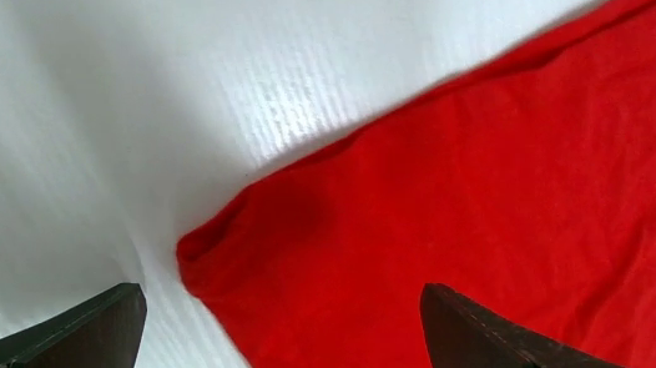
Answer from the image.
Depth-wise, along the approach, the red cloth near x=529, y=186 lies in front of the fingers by 6.5 centimeters.
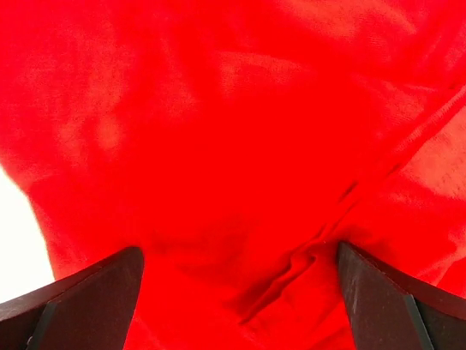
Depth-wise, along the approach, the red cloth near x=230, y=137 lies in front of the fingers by 2.9 centimeters.
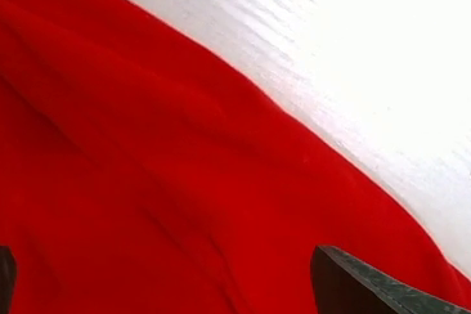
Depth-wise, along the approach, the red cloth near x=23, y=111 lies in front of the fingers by 6.8 centimeters.
